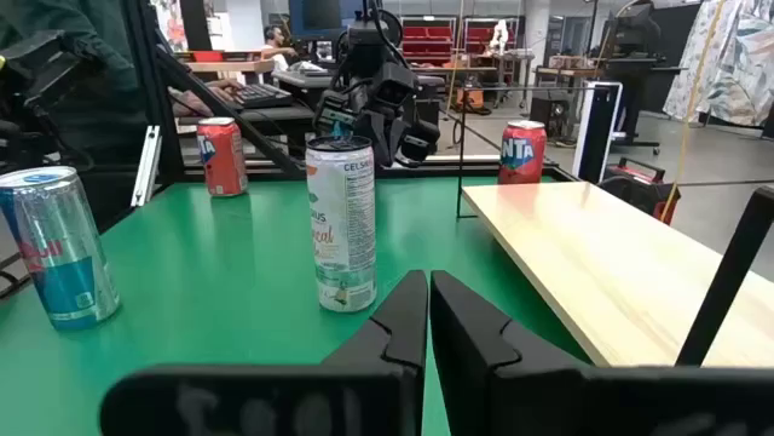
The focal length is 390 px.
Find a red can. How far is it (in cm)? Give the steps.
Location: (219, 137)
Edges: (215, 118), (228, 196)
Size in the image = sqrt((228 - 215)^2 + (196 - 118)^2) = 79 px
True size: about 13.4 cm
Depth = focal length * true size / size in the image = 390 * 13.4 / 79 = 66.2 cm
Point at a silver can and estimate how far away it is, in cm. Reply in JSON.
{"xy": [340, 156], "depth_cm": 30.8}
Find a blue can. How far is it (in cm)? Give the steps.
Location: (46, 211)
Edges: (31, 169), (87, 328)
Size in the image = sqrt((87 - 31)^2 + (328 - 169)^2) = 169 px
True size: about 14.9 cm
Depth = focal length * true size / size in the image = 390 * 14.9 / 169 = 34.4 cm
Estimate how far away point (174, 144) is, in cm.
71.9
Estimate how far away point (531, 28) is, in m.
4.743
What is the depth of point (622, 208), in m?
0.502
